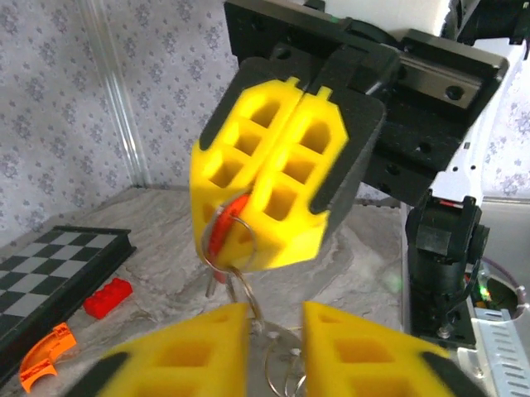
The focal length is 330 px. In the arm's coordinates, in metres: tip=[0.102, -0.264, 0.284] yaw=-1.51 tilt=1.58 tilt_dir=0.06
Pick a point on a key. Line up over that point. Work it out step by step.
Key: at (217, 230)
Spot straight below the gripper: below the picture
Gap right in the picture ~ -0.016 m
Gap up in the picture ~ 0.016 m
Picture right, in the arm's axes = (cos(yaw), sin(yaw)) = (cos(-1.51), sin(-1.51)) = (0.061, -0.998)
Picture up, in the arm's axes = (-sin(yaw), cos(yaw)) = (0.998, 0.061)
Move = gap right * picture right + gap up * picture up = -0.016 * (0.061, -0.998) + 0.016 * (0.998, 0.061) = (0.015, 0.017) m
Target = tip + move = (0.102, -0.264) + (0.015, 0.017) = (0.117, -0.247) m
Distance to move = sqrt(0.015**2 + 0.017**2) = 0.023 m
Lined up already (within 0.02 m)? 0.023 >= 0.02, so no
